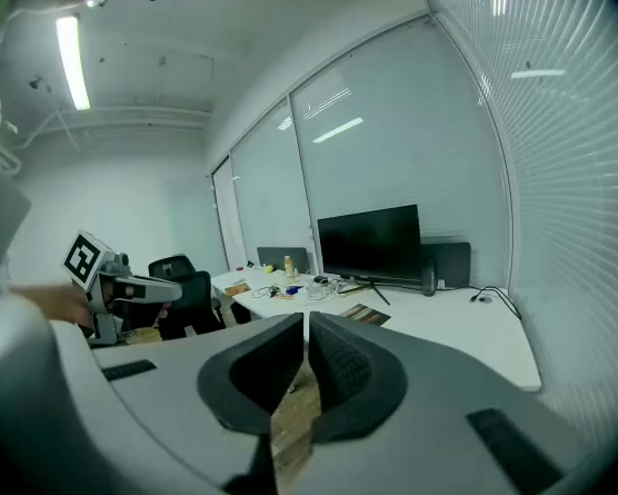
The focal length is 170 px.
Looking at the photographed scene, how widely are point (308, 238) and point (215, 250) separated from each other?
2305 millimetres

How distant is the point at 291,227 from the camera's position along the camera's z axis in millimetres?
1512

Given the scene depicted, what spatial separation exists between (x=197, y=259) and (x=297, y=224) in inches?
91.50

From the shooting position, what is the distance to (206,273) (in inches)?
44.73

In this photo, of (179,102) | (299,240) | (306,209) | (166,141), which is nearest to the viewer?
(306,209)

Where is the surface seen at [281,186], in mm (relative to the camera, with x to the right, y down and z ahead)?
(-255, -571, 1496)

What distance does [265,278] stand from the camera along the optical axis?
1568 mm

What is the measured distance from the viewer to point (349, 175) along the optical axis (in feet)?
3.375

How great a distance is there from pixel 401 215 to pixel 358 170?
1.469ft

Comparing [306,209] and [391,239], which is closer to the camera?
[391,239]

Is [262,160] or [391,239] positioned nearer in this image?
[391,239]

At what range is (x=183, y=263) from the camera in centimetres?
106.6

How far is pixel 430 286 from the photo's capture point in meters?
0.738

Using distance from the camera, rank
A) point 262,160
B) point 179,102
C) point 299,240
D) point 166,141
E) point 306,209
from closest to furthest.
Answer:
point 306,209 → point 299,240 → point 262,160 → point 179,102 → point 166,141

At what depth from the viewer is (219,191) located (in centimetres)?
265.5

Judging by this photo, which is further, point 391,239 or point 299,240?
point 299,240

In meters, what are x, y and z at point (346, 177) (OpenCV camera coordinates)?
(0.250, -0.465, 1.049)

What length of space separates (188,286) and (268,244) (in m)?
0.953

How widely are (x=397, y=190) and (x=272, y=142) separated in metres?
1.272

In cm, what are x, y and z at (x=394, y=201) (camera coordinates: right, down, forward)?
(49.0, -25.6, 88.4)

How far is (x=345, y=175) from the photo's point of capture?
1.051 metres

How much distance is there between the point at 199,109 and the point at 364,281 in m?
3.961

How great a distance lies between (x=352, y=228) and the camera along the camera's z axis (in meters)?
0.921
